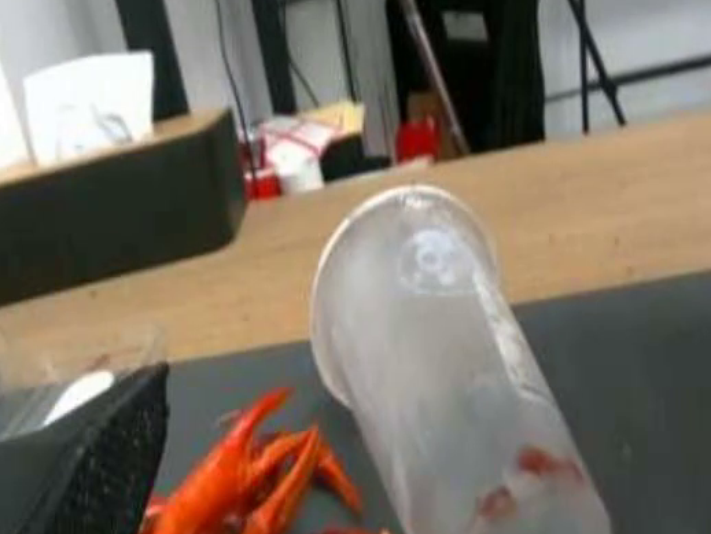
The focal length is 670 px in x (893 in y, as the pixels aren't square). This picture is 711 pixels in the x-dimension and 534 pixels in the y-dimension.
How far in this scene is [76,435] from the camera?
0.09 meters

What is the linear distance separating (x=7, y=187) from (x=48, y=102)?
0.250ft

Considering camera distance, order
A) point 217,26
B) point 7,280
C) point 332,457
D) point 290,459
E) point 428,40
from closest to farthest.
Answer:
point 290,459 < point 332,457 < point 7,280 < point 217,26 < point 428,40

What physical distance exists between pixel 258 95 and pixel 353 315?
40.18 inches

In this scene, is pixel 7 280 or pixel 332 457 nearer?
pixel 332 457

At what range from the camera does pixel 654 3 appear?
240.2cm

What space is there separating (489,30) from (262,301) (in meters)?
1.92

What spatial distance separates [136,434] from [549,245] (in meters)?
0.38

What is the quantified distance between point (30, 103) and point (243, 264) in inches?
9.28

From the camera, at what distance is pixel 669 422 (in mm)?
284

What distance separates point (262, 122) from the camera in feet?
4.13

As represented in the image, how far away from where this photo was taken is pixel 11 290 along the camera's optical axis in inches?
23.25

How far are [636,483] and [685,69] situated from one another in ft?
8.28

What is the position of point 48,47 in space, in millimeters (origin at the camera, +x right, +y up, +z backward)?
(-317, 169, -725)

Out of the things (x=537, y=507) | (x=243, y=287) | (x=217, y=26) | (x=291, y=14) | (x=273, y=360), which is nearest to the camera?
(x=537, y=507)

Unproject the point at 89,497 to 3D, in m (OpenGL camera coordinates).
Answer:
(-0.036, -0.024, -0.091)

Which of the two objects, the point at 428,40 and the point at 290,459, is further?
the point at 428,40

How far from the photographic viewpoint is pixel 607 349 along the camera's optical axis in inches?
13.25

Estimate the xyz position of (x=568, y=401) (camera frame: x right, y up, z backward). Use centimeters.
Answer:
(10.3, -4.9, -31.2)

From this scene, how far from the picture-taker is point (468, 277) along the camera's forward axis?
0.26m

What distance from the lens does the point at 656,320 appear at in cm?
34.6

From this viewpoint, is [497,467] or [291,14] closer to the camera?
[497,467]

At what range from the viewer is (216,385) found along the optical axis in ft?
1.29
